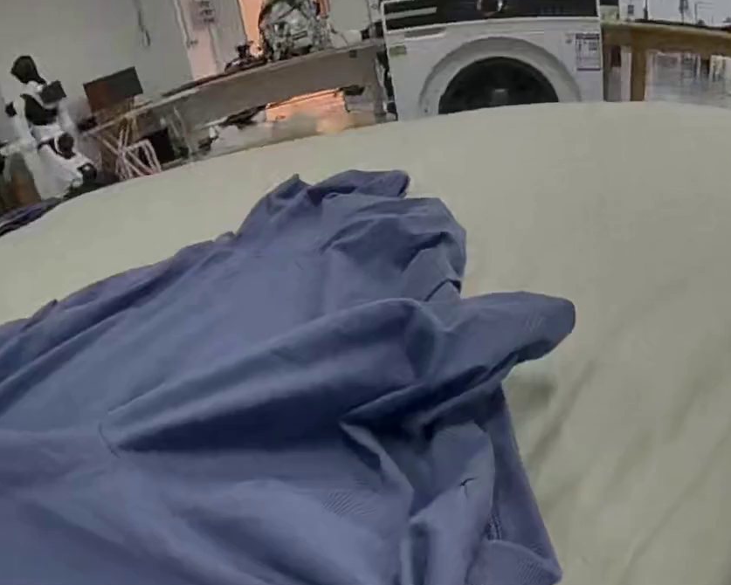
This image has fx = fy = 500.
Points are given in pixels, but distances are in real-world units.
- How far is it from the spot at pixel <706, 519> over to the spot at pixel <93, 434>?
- As the crow flies, the spot at pixel <706, 519> to the spot at pixel <93, 434> is 33 centimetres.
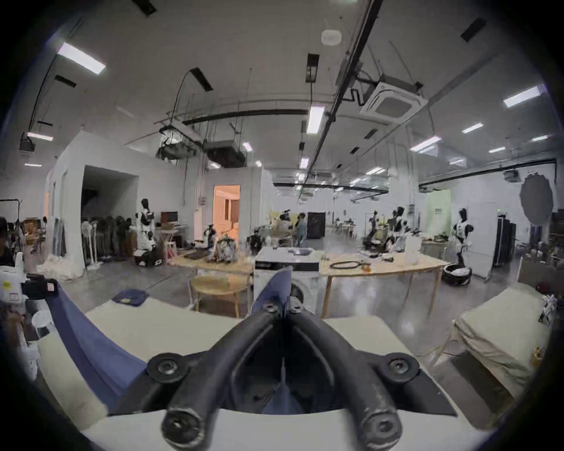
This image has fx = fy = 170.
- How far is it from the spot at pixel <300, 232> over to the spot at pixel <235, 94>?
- As the crow flies, the spot at pixel <300, 232> to the spot at pixel <235, 94> is 564 centimetres.
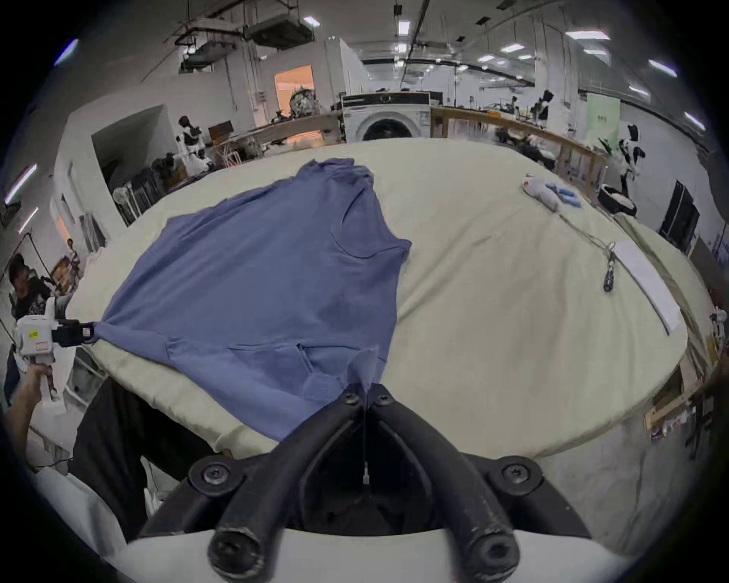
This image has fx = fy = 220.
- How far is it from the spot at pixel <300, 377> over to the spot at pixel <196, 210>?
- As the crow flies, the spot at pixel <300, 377> to the spot at pixel <196, 210> is 66 centimetres.
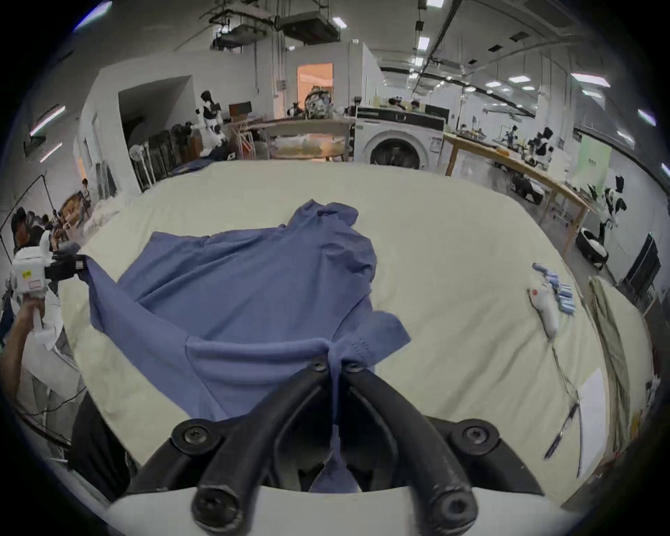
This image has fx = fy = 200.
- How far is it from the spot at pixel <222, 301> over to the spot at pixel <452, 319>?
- As the crow flies, the spot at pixel <222, 301> to the spot at pixel <452, 319> is 38 centimetres.
